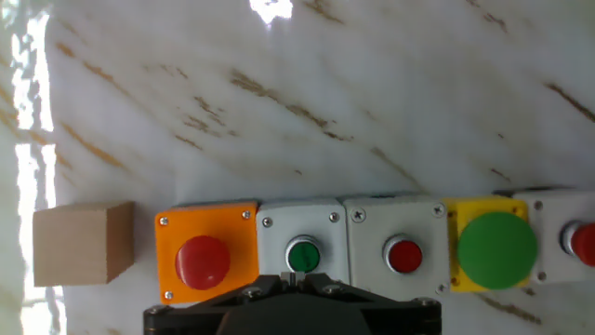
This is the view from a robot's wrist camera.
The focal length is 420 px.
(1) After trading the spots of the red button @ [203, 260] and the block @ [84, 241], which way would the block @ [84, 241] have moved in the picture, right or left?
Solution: right
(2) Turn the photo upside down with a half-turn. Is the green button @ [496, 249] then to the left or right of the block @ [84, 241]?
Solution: left
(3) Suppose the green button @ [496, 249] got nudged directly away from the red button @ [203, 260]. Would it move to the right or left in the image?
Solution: right
